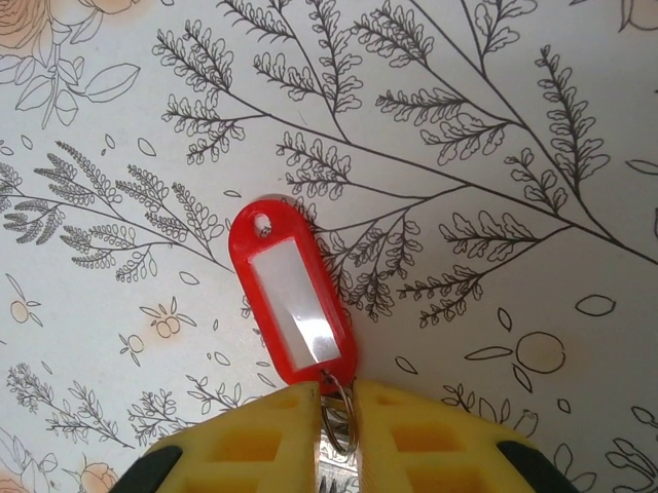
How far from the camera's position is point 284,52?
0.293ft

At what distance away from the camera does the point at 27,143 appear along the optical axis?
0.403 ft

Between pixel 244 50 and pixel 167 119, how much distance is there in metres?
0.028

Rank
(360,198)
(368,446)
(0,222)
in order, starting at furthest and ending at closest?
1. (0,222)
2. (360,198)
3. (368,446)

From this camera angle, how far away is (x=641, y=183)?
7.0 centimetres

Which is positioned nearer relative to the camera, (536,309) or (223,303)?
(536,309)

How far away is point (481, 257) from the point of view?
0.081 m

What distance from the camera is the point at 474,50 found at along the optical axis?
0.076m

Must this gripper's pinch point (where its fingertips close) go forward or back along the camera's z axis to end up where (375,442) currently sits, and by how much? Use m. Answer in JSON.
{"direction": "back", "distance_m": 0.028}

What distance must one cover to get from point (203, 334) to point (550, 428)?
8.6 centimetres

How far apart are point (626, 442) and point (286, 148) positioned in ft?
0.302

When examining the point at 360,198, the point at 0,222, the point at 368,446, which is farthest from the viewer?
the point at 0,222

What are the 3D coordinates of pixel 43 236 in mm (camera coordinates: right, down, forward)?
(-92, -3, 126)

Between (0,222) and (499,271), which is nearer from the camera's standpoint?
(499,271)

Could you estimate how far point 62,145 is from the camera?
0.386 ft

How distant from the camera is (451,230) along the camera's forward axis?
0.270ft

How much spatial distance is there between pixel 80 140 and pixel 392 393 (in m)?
0.109

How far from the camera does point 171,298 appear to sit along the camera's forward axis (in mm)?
111

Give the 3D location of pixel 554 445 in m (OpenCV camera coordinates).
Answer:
(0.046, 0.041, 0.082)

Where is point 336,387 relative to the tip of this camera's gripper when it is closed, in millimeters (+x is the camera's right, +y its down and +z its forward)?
(0, -2, 2)

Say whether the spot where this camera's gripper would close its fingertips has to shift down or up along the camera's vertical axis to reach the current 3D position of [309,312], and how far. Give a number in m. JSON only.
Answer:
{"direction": "up", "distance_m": 0.020}

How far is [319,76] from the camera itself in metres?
0.087

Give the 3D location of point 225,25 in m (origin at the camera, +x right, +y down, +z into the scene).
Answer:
(-0.025, -0.052, 0.093)

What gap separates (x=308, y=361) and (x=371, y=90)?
0.063 m

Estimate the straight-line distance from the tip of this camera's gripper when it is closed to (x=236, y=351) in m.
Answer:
0.030
